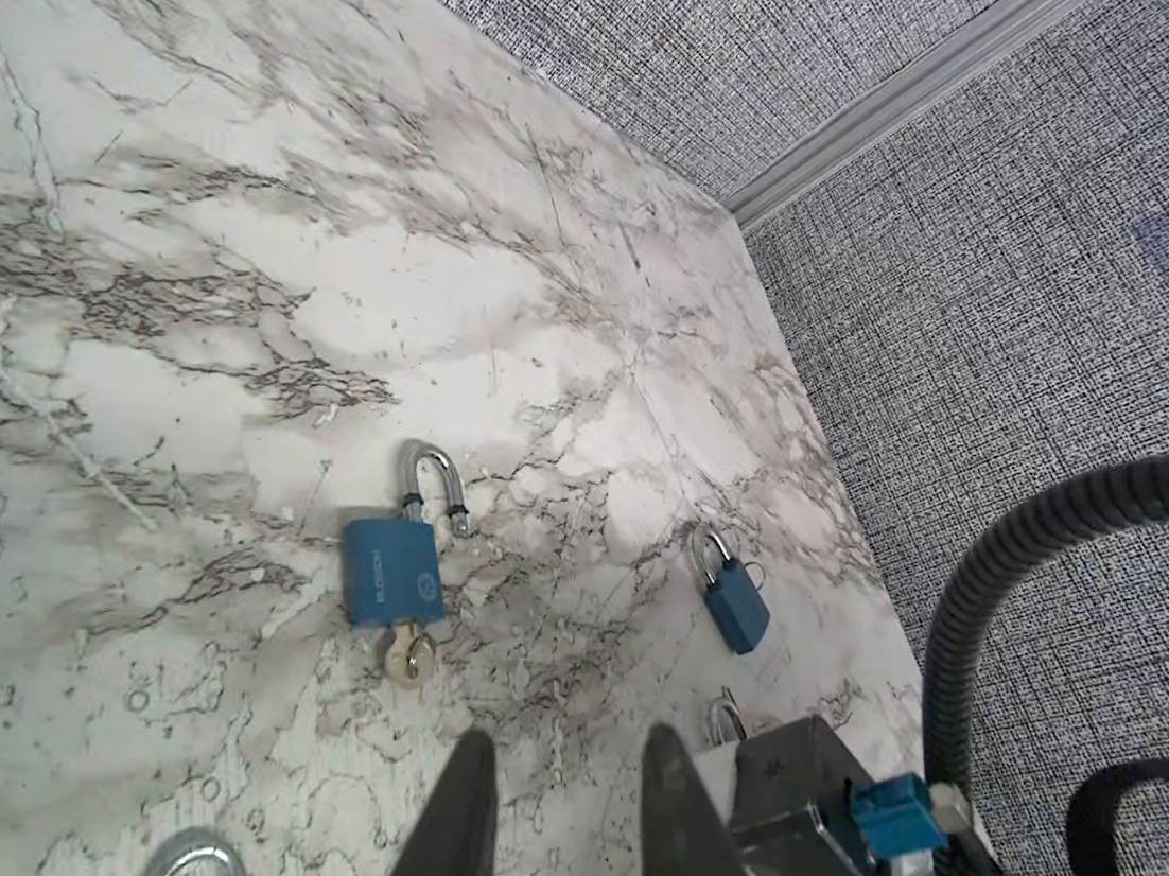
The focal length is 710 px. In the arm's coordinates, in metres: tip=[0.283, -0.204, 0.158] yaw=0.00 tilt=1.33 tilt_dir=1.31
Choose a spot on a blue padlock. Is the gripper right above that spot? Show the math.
Blue padlock: at (736, 602)
Where the gripper would land: (559, 772)
Offset right in the image ≈ 0.295 m
Offset up in the image ≈ 0.165 m
Image right, in the arm's axes = (cos(yaw), sin(yaw)) = (cos(0.00), sin(0.00)) = (1.000, 0.000)
Image up, in the arm's axes = (-sin(yaw), cos(yaw)) = (0.000, 1.000)
Move = offset right × image right + offset up × image up = 0.295 × (1.000, 0.000) + 0.165 × (0.000, 1.000) = (0.295, 0.165) m
New position = tip + move = (0.283, -0.204) + (0.295, 0.165) = (0.578, -0.039) m
Distance to move = √(0.295² + 0.165²) = 0.338 m
Lined up (within 0.02 m)? 0.338 ≥ 0.02, so no
